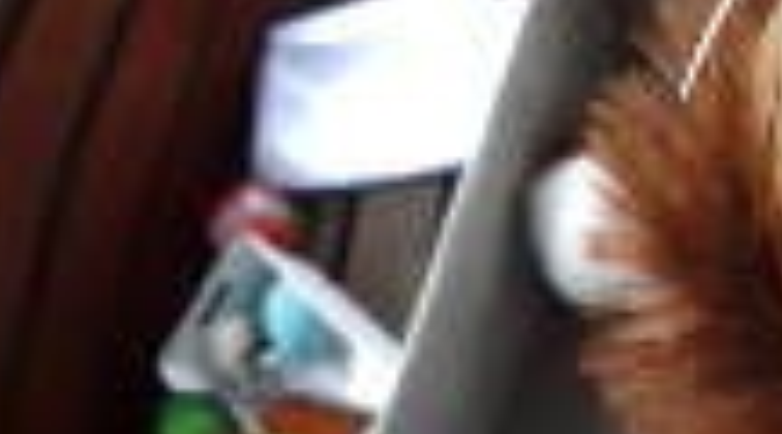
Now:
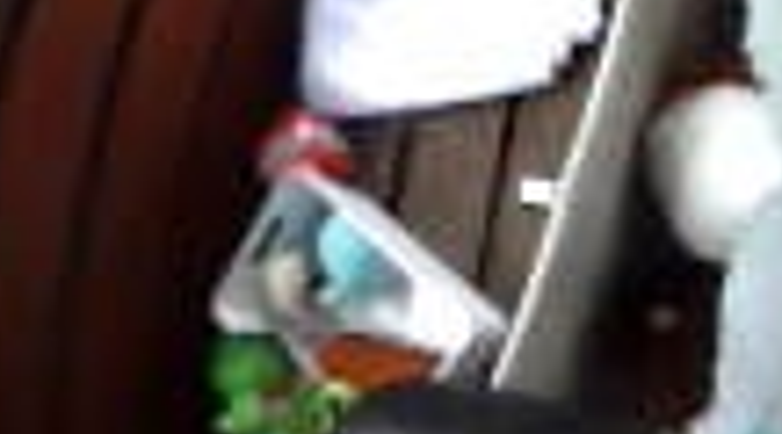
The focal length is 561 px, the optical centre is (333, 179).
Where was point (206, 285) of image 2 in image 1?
[155, 345]
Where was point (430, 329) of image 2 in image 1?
[366, 389]
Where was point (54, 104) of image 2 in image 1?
[18, 162]
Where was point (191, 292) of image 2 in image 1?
[140, 351]
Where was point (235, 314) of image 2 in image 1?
[180, 374]
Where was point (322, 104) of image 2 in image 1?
[271, 176]
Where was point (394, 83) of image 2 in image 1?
[339, 159]
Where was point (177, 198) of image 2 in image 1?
[131, 259]
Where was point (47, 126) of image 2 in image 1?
[10, 183]
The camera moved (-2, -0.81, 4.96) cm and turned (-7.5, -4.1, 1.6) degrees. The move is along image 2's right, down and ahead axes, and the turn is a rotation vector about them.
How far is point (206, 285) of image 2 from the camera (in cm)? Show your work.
In image 1: (155, 345)
Lens distortion: too large to triangulate
Depth by eye ≈ 95.7 cm
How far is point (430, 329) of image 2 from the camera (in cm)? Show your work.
In image 1: (366, 389)
Lens distortion: too large to triangulate
Depth by eye ≈ 75.8 cm
